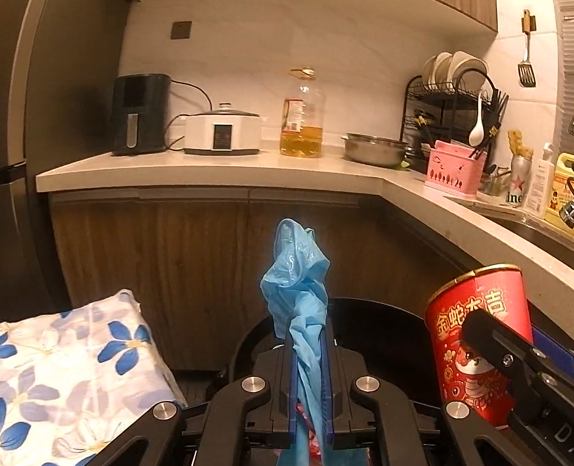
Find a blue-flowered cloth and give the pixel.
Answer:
(53, 383)

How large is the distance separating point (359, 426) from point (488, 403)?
0.287 feet

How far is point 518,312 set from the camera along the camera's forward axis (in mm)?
105

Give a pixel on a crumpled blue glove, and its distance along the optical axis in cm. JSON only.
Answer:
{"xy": [297, 280], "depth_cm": 12.6}

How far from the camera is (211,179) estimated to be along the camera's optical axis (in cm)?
68.3

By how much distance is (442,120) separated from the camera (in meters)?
1.15

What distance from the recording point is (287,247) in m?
0.14

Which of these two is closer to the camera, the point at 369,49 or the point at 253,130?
the point at 253,130

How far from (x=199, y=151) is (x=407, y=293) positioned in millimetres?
751

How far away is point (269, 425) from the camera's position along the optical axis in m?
0.06

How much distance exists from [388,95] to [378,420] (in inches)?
54.92

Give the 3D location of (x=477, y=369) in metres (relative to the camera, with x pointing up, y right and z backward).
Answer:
(-0.063, 0.089, -0.104)

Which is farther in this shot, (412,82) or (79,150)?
(412,82)

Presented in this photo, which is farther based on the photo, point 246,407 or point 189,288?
point 189,288

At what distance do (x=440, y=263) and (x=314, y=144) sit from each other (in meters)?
0.67

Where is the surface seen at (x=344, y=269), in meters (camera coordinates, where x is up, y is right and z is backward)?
(-0.106, 0.167, -0.828)

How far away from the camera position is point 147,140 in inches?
35.72

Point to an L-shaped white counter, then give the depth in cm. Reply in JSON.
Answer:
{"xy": [264, 167], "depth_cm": 69.0}

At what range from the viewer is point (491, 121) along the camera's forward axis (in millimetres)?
847

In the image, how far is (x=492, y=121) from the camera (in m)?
0.85
